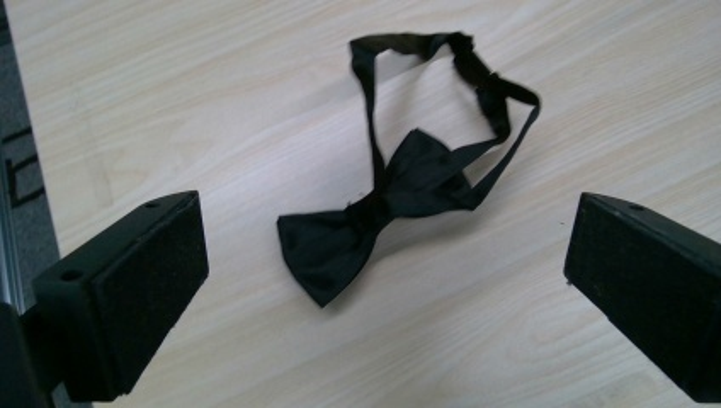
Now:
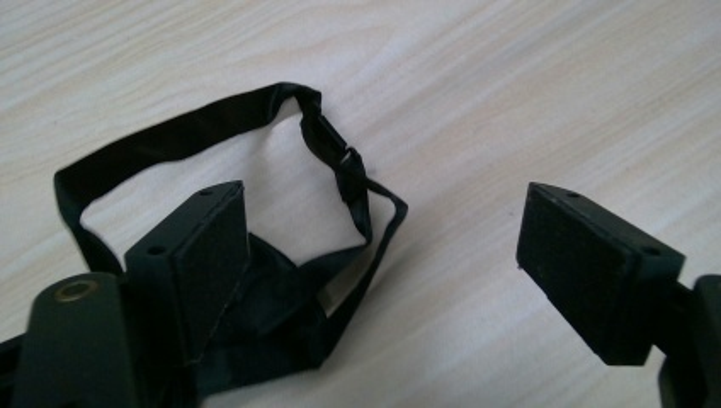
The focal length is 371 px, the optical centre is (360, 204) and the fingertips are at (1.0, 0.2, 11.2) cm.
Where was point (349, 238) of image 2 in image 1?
[488, 137]
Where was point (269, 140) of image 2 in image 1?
[426, 72]
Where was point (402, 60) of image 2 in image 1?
[529, 21]
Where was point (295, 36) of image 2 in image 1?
[447, 3]
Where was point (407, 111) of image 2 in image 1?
[532, 56]
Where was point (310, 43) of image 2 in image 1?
[458, 8]
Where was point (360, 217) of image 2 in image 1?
[498, 123]
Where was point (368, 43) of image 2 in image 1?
[503, 8]
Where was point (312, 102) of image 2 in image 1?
[466, 43]
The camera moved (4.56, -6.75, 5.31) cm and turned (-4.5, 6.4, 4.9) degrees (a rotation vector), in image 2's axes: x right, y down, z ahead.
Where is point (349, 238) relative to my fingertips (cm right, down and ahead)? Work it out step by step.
Match in image 1: (488, 137)
Lens distortion: small
With the camera's turn undone = (488, 137) rotated by (4.5, -6.4, -4.9) degrees = (438, 100)
Shift in y = 100 - 238 = -138 px
Pixels from centre = 100 - 204 = -104 px
Depth = (focal length × move down - pixels from centre × move ahead) / shift = (371 × (-6.75) - (-104) × 5.31) / (-138) = (-2504.25 - (-552.24)) / (-138) = -1952.01 / (-138) = 14.1 cm
Right of the camera = (x - centre x) × depth / focal length = (349 - 360) × 14.1 / 371 = -0.4 cm
Down from the camera = (y - centre y) × depth / focal length = (238 - 204) × 14.1 / 371 = 1.3 cm
From the fingertips = (right, down, depth) - fingertips = (-0.4, 1.3, 14.1) - (1.0, 0.2, 11.2) = (-1.4, 1.1, 2.9) cm
Between the fingers? no
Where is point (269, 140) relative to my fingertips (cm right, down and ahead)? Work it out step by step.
Match in image 1: (426, 72)
Lens distortion: small
With the camera's turn undone = (426, 72) rotated by (4.5, -6.4, -4.9) degrees = (372, 36)
Shift in y = 36 - 140 = -104 px
Pixels from centre = 36 - 204 = -168 px
Depth = (focal length × move down - pixels from centre × move ahead) / shift = (371 × (-6.75) - (-168) × 5.31) / (-104) = (-2504.25 - (-892.08)) / (-104) = -1612.17 / (-104) = 15.5 cm
Right of the camera = (x - centre x) × depth / focal length = (269 - 360) × 15.5 / 371 = -3.8 cm
Down from the camera = (y - centre y) × depth / focal length = (140 - 204) × 15.5 / 371 = -2.7 cm
From the fingertips = (right, down, depth) - fingertips = (-3.8, -2.7, 15.5) - (1.0, 0.2, 11.2) = (-4.8, -2.9, 4.3) cm
Between the fingers? no
